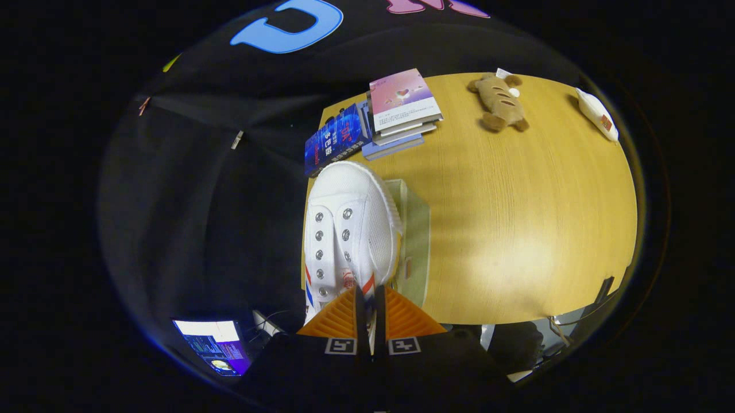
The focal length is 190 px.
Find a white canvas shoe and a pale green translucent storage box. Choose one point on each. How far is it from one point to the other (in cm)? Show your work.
White canvas shoe: pixel (344, 223), depth ≈ 14.4 cm
Pale green translucent storage box: pixel (415, 240), depth ≈ 29.9 cm
Gap across the image ≈ 10.0 cm
Depth gap = 29.9 - 14.4 = 15.5 cm
Total distance = √(gap across the image² + depth gap²) = √(10.0² + 15.5²) = 18.4 cm
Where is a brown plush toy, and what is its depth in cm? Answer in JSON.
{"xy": [499, 102], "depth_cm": 28.4}
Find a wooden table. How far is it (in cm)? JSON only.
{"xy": [517, 218], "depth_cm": 30.5}
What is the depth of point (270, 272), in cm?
84.0
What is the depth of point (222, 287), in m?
0.618
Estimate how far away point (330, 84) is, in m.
0.603
